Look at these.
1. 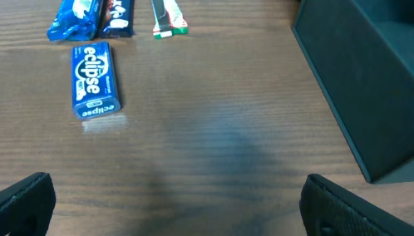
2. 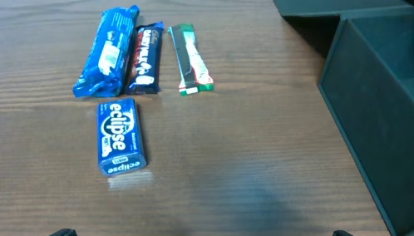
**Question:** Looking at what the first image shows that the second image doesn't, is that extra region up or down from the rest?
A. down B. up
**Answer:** A.

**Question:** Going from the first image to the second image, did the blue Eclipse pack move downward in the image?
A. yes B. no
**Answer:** A.

